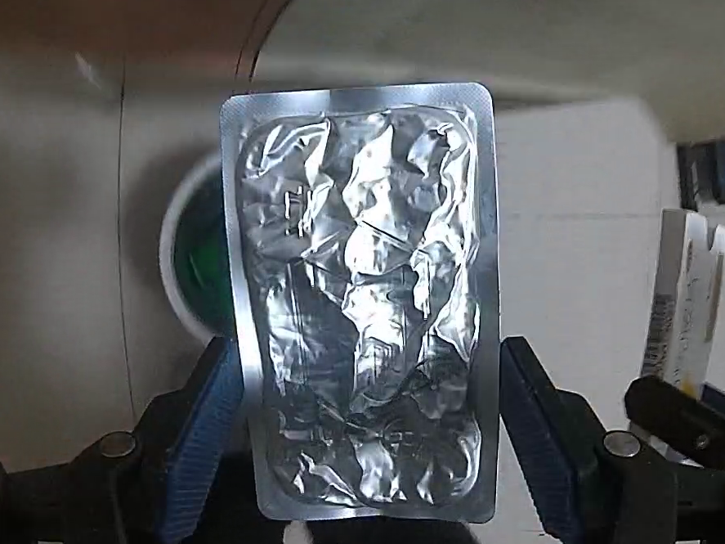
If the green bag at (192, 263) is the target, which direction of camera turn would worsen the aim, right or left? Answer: right
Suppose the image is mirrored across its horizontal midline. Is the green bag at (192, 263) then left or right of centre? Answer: left
